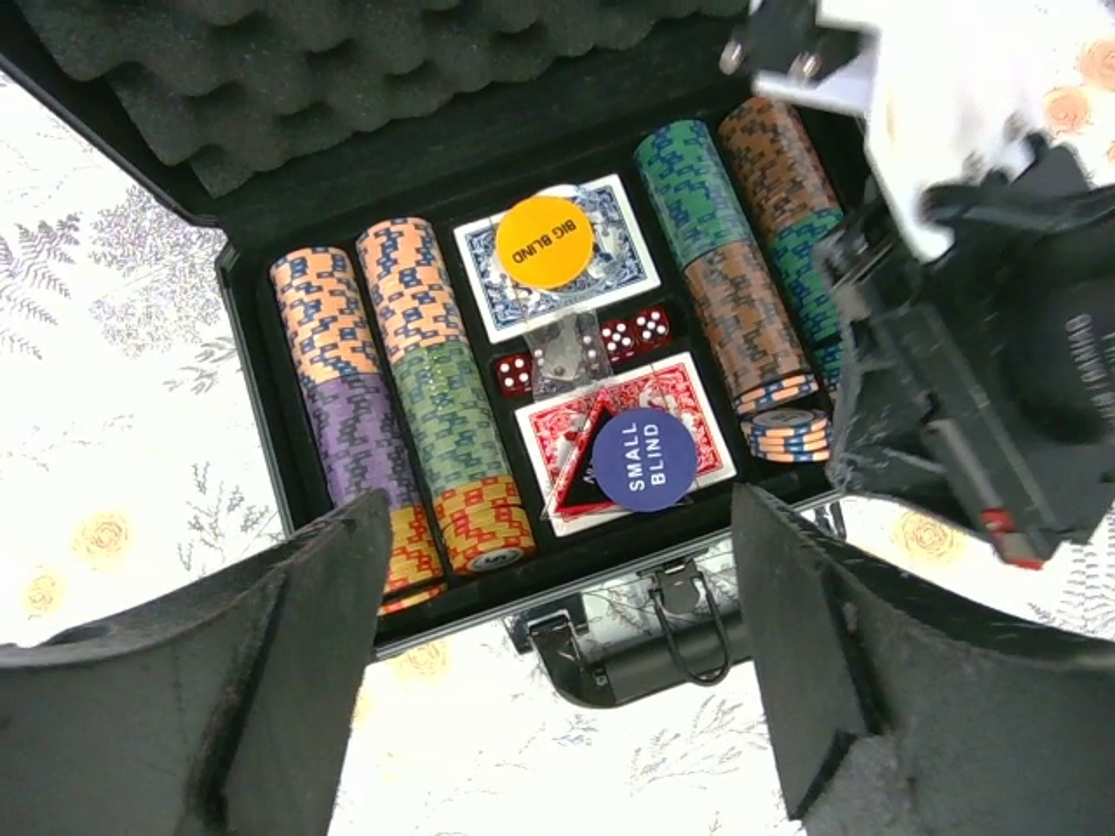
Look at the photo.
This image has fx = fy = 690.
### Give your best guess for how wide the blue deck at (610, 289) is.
6.1 cm

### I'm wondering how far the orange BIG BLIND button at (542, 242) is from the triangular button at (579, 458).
My estimate is 10.7 cm.

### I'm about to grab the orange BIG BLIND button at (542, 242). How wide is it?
The orange BIG BLIND button at (542, 242): about 4.9 cm.

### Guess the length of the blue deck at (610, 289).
Best guess, 9.0 cm.

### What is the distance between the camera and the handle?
It's about 31.4 cm away.

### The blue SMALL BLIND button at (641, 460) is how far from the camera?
31.2 cm, roughly.

